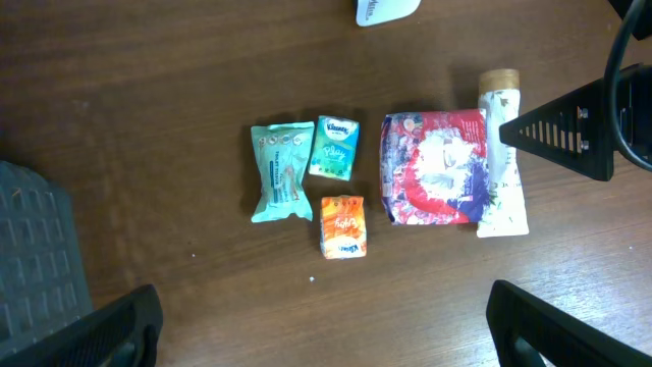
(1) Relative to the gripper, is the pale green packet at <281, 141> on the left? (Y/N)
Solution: Y
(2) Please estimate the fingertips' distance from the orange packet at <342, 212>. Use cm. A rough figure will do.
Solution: It measures 31 centimetres.
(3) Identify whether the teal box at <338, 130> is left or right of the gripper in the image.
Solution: Should be right.
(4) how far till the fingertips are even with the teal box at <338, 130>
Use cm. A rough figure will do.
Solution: 33 centimetres from the fingertips.
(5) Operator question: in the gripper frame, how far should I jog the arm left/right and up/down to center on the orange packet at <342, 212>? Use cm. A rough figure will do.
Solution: To center the orange packet at <342, 212> on the tool axis, the gripper moves 2 centimetres to the right and 14 centimetres down.
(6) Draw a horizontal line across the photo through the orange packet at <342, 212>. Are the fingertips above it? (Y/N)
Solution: N.
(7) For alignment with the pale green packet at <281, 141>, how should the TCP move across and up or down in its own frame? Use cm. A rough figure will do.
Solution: It's 5 centimetres to the left and 6 centimetres down.
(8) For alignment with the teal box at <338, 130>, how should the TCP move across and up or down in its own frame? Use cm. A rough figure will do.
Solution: The sideways and vertical offset from the gripper's axis to the teal box at <338, 130> is 1 centimetre to the right and 5 centimetres down.
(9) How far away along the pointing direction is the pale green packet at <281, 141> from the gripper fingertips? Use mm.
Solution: 307 millimetres along the approach axis.
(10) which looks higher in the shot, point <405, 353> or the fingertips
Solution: The fingertips are higher in the shot.
